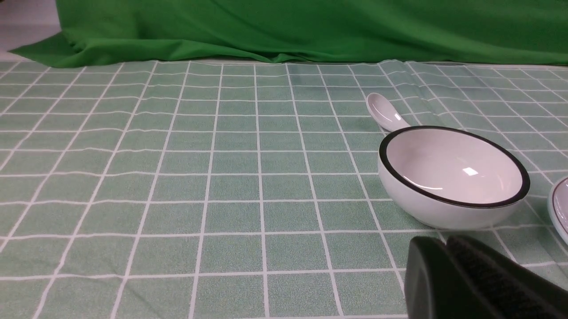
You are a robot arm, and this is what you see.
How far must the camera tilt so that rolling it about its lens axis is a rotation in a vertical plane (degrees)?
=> 35
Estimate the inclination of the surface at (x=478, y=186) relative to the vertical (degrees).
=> 46
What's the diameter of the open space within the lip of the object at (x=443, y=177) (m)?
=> 0.104
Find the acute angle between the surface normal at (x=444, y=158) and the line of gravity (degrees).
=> 51
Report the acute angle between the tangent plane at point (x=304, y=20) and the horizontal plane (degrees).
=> 89
